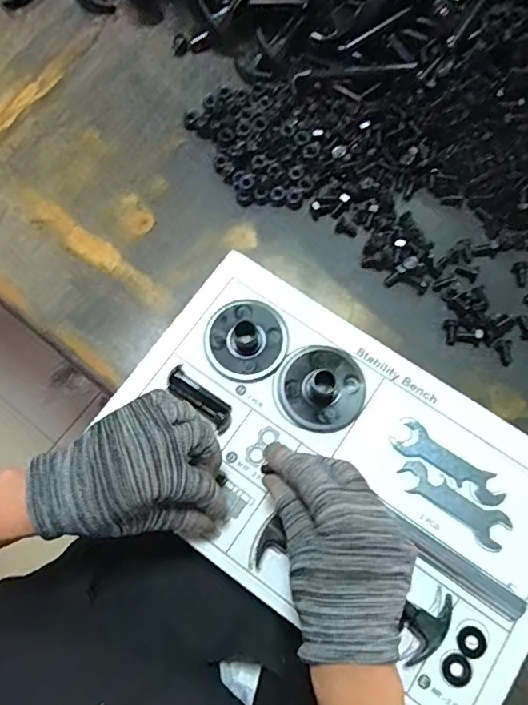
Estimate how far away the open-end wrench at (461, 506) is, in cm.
39.7
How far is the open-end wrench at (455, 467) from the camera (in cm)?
40.6
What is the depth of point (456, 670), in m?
0.363
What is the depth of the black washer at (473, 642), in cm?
37.0
